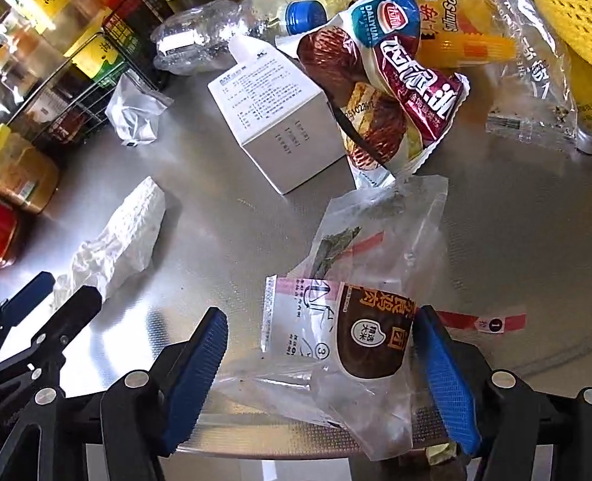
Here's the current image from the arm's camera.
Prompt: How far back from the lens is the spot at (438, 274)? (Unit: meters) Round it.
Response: 0.13 m

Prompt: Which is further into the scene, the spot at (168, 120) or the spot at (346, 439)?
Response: the spot at (168, 120)

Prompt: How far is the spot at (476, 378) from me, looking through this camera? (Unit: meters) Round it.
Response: 0.07 m

